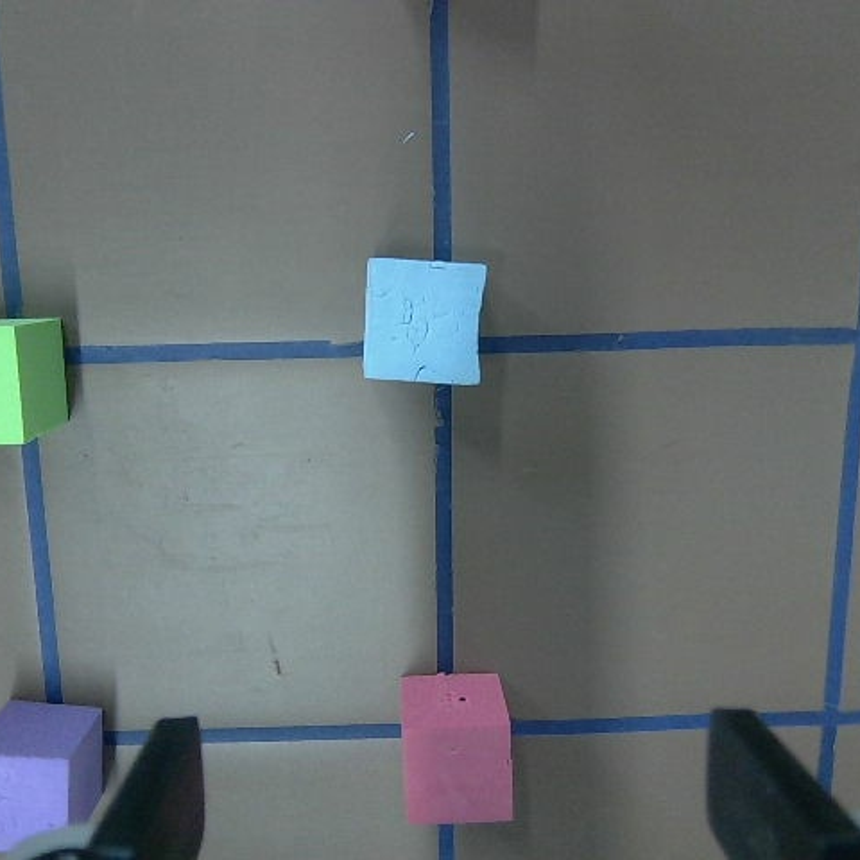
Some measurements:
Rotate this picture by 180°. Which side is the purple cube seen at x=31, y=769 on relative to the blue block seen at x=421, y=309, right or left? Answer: Right.
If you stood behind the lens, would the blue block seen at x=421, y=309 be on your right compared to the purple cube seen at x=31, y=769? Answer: Yes.
